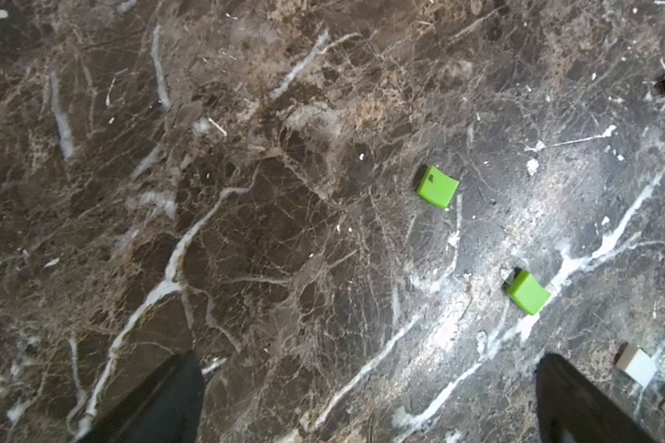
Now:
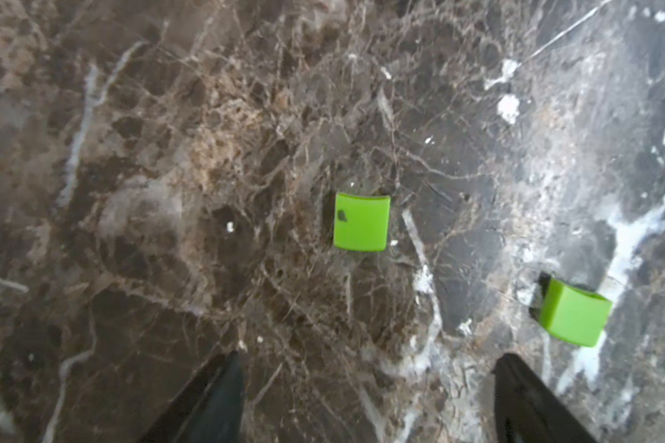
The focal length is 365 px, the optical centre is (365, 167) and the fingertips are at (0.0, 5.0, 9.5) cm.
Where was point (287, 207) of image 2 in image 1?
[397, 161]
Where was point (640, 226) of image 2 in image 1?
[576, 263]
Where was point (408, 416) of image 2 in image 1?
[415, 316]
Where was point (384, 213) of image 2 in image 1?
[453, 188]
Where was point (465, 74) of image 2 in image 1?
[517, 137]
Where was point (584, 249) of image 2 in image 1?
[544, 262]
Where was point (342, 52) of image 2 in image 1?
[460, 94]
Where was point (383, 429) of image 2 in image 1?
[398, 317]
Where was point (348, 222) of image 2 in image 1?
[433, 183]
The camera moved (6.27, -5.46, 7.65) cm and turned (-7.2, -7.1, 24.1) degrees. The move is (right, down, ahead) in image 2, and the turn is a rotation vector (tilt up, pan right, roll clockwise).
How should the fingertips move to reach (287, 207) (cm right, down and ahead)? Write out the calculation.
Match in image 1: (397, 161)
Lens distortion: small
With the camera's turn undone = (397, 161) rotated by (7.2, 7.1, -24.1) degrees = (428, 93)
Disparity in x = 428 - 287 = 141 px
Pixels from centre = 428 - 365 = 63 px
Depth = (focal length * move right - pixels from centre * move ahead) / disparity = (365 * 6.27 - 63 * 7.65) / 141 = (2288.55 - 481.95) / 141 = 1806.6 / 141 = 12.8 cm
Right of the camera = (x - centre x) * depth / focal length = (287 - 365) * 12.8 / 365 = -2.7 cm
Down from the camera = (y - centre y) * depth / focal length = (207 - 167) * 12.8 / 365 = 1.4 cm
Offset = (right, down, depth) - fingertips = (-2.7, 1.4, 12.8) - (0.0, 5.0, 9.5) = (-2.7, -3.6, 3.3) cm
Would the fingertips close on that exact spot? no
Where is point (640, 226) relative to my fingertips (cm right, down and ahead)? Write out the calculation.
Match in image 1: (576, 263)
Lens distortion: small
With the camera's turn undone = (576, 263) rotated by (7.2, 7.1, -24.1) degrees = (651, 112)
Disparity in y = 112 - 226 = -114 px
Pixels from centre = 112 - 167 = -55 px
Depth = (focal length * move down - pixels from centre * move ahead) / disparity = (365 * (-5.46) - (-55) * 7.65) / (-114) = (-1992.9 - (-420.75)) / (-114) = -1572.15 / (-114) = 13.8 cm
Right of the camera = (x - centre x) * depth / focal length = (640 - 365) * 13.8 / 365 = 10.4 cm
Down from the camera = (y - centre y) * depth / focal length = (226 - 167) * 13.8 / 365 = 2.2 cm
Offset = (right, down, depth) - fingertips = (10.4, 2.2, 13.8) - (0.0, 5.0, 9.5) = (10.4, -2.8, 4.3) cm
Would the fingertips close on that exact spot? no
